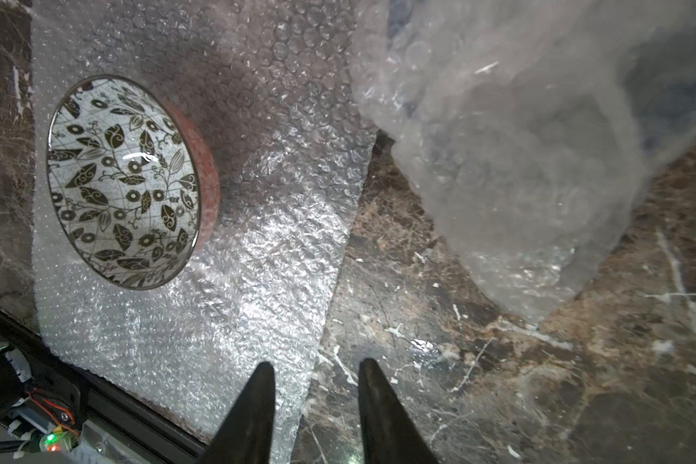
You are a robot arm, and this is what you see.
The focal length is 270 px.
Operator: Figure out the distance from the fingertips to the bowl at pixel (130, 167).
Robot: 0.203 metres
Operator: Figure out the distance from the fingertips to the bubble wrap at pixel (235, 49).
Robot: 0.193 metres
